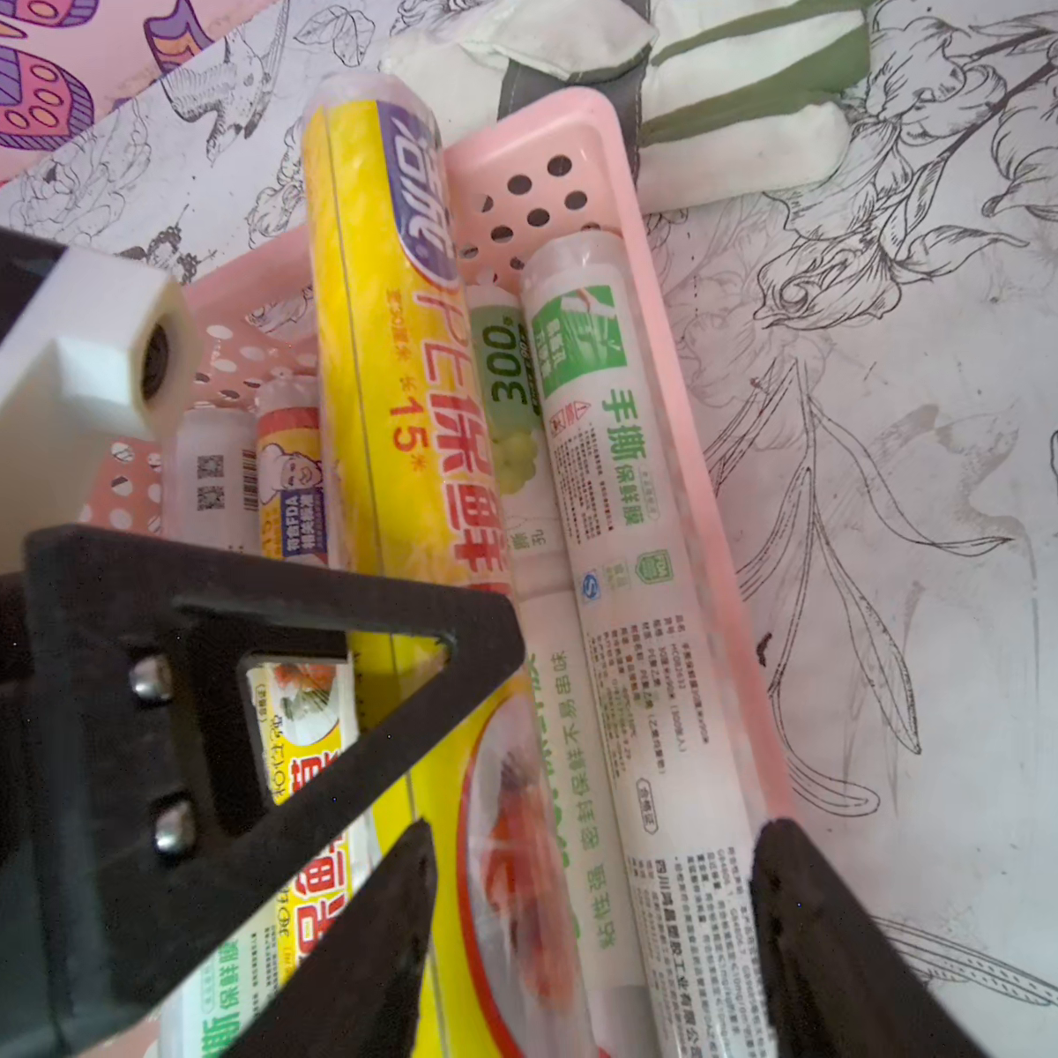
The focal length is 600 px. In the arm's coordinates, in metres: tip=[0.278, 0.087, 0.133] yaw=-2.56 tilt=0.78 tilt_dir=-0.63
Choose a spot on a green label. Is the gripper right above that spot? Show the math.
Green label: pixel (574, 324)
Spot straight below the gripper: (690, 785)
Error right in the picture: about -0.035 m
Error up in the picture: about 0.137 m
Picture right, in the arm's axes = (cos(yaw), sin(yaw)) = (cos(-2.56), sin(-2.56)) = (-0.836, -0.549)
Picture up, in the arm's axes = (-sin(yaw), cos(yaw)) = (0.549, -0.836)
Move = error right * picture right + error up * picture up = -0.035 * (-0.836, -0.549) + 0.137 * (0.549, -0.836) = (0.104, -0.095) m
New position = tip + move = (0.278, 0.087) + (0.104, -0.095) = (0.382, -0.008) m
Length of the move = sqrt(0.104^2 + (-0.095)^2) = 0.141 m
Lined up (within 0.02 m)? 0.141 >= 0.02, so no
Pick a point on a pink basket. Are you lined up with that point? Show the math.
Pink basket: pixel (539, 178)
Spot straight below the gripper: (690, 785)
Error right in the picture: about -0.041 m
Error up in the picture: about 0.178 m
Picture right, in the arm's axes = (cos(yaw), sin(yaw)) = (cos(-2.56), sin(-2.56)) = (-0.836, -0.549)
Picture up, in the arm's axes = (-sin(yaw), cos(yaw)) = (0.549, -0.836)
Move = error right * picture right + error up * picture up = -0.041 * (-0.836, -0.549) + 0.178 * (0.549, -0.836) = (0.132, -0.126) m
New position = tip + move = (0.278, 0.087) + (0.132, -0.126) = (0.410, -0.039) m
Length of the move = sqrt(0.132^2 + (-0.126)^2) = 0.182 m
Lined up (within 0.02 m)? 0.182 >= 0.02, so no
